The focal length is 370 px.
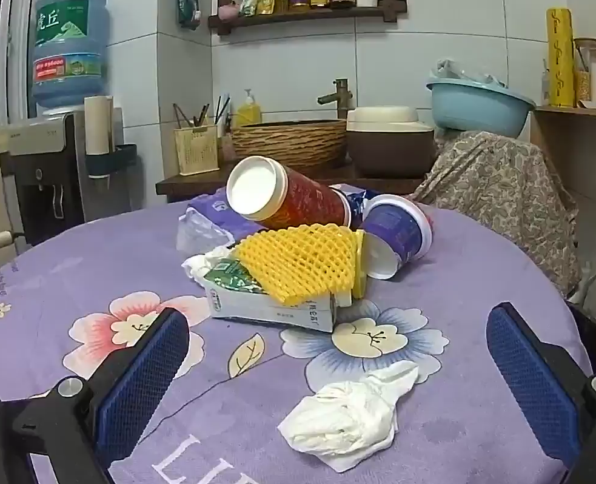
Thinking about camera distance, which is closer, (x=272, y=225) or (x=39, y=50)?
(x=272, y=225)

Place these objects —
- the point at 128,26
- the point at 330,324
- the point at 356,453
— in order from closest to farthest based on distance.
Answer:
the point at 356,453
the point at 330,324
the point at 128,26

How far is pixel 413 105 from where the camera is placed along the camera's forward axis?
126.5cm

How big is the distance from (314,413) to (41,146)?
3.586ft

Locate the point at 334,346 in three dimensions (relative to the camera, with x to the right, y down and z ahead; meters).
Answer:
(0.029, 0.089, 0.305)

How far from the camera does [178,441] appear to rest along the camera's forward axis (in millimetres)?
212

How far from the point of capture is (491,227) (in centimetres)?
90.1

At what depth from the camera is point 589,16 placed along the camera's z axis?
0.821 metres

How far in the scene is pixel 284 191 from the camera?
1.183 ft

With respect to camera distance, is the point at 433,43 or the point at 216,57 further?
the point at 216,57

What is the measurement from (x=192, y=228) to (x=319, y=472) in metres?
0.307

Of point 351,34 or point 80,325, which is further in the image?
point 351,34

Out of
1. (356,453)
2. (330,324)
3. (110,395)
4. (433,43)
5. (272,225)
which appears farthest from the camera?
(433,43)

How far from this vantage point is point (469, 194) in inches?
34.65

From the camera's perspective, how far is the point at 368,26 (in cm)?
119.7

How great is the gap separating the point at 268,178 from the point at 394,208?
0.485 feet

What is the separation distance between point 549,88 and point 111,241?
1.355 metres

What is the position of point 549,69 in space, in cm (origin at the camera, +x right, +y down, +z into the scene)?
(85.8, -58.1, 96.5)

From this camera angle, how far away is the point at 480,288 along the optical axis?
0.366m

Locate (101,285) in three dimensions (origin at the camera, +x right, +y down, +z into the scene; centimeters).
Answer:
(-24.6, 6.0, 41.8)

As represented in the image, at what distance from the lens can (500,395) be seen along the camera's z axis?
8.71 inches

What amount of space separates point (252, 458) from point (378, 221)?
0.909 feet

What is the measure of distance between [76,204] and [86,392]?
3.552ft
